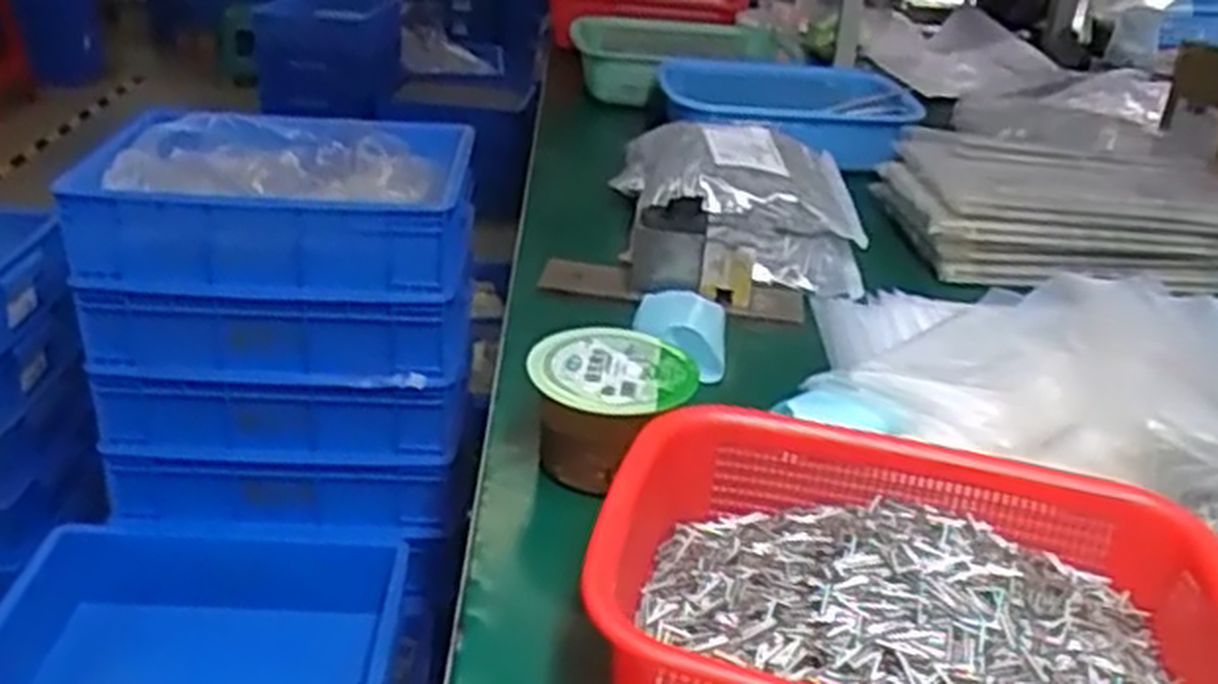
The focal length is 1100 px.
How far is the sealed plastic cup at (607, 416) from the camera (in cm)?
66.3
